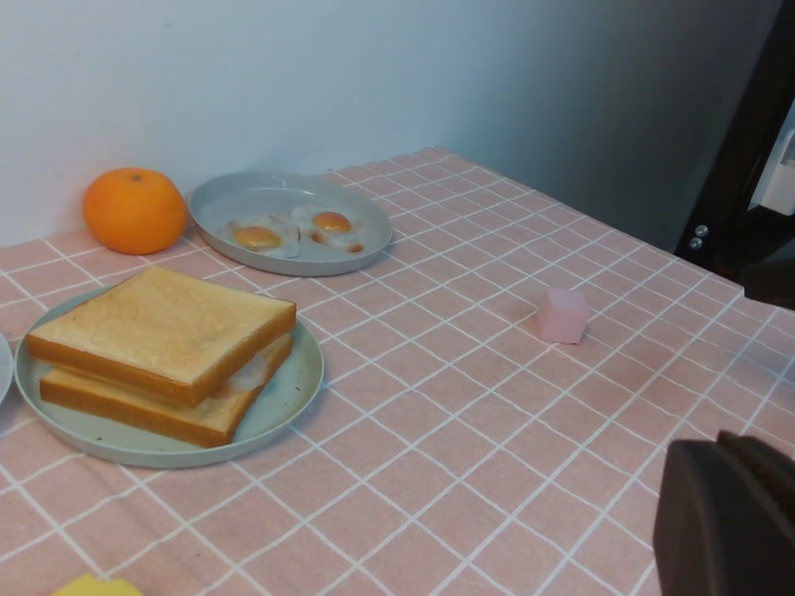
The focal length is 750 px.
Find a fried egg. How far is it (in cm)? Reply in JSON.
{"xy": [329, 226], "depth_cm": 74.9}
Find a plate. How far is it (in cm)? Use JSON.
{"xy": [108, 439], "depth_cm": 43.2}
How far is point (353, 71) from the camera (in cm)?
79.7
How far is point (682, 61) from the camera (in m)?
1.478
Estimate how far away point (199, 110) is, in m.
0.672
